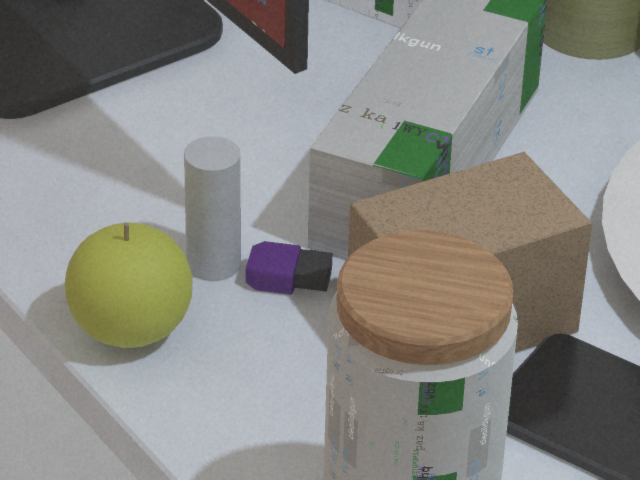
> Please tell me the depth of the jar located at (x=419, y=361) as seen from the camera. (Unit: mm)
930 millimetres
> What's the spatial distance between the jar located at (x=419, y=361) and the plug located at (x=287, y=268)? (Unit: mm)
245 millimetres
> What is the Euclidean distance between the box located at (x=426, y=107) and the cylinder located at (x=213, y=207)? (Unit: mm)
132 millimetres
